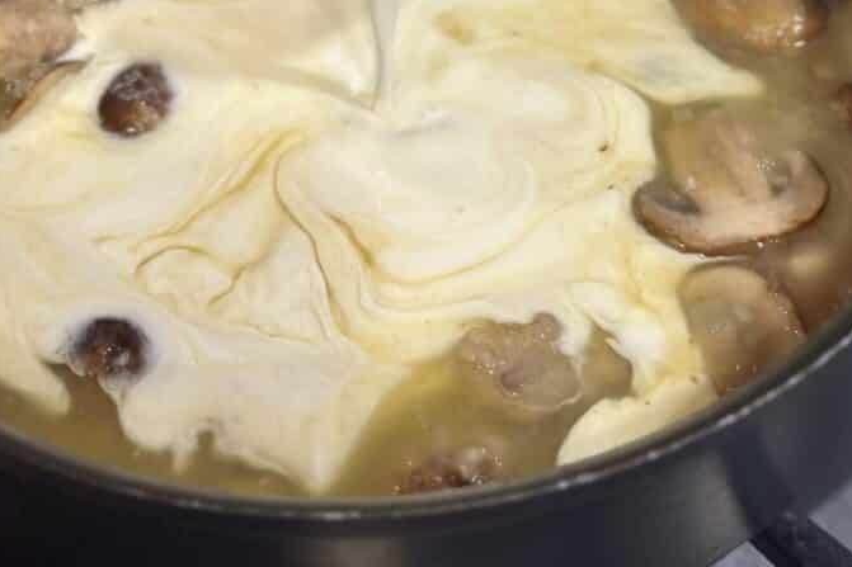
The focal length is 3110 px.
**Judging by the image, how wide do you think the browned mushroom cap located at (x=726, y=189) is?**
3.8 centimeters

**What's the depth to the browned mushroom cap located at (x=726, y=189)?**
61.3 centimeters

